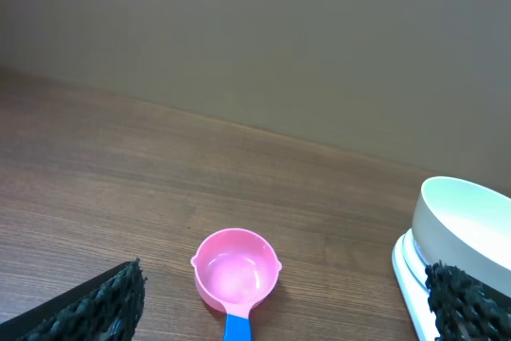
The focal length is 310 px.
Query: Which is closest to the pincers, the empty white bowl at <505, 247> or the pink scoop at <235, 271>? Format: JSON
Result: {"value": "pink scoop"}
